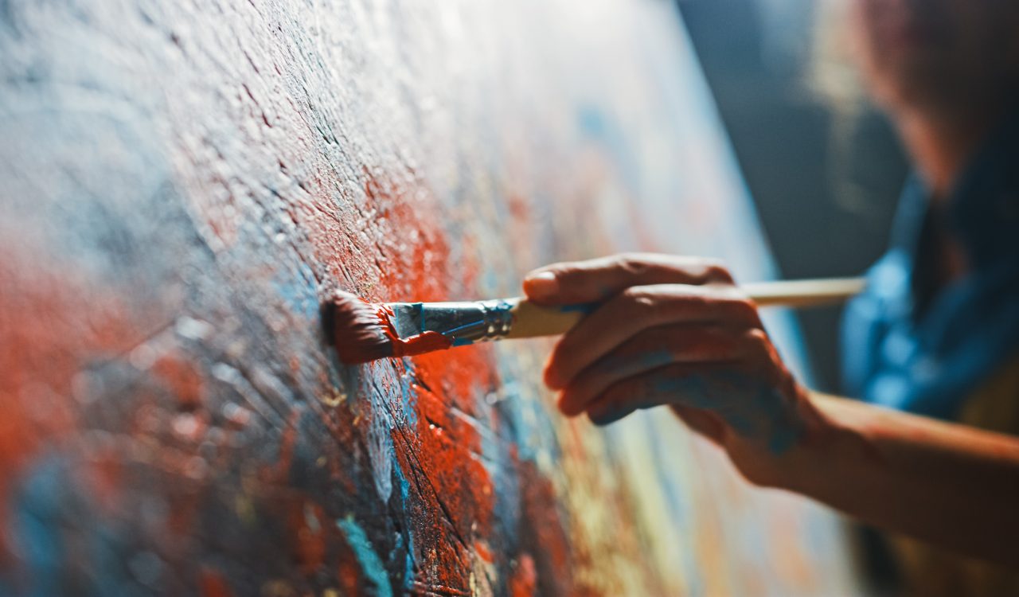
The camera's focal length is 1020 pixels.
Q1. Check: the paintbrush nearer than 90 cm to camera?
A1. yes

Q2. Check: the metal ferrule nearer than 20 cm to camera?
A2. no

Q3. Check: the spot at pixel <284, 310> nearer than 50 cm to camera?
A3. yes

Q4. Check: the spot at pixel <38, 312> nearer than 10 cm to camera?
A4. no

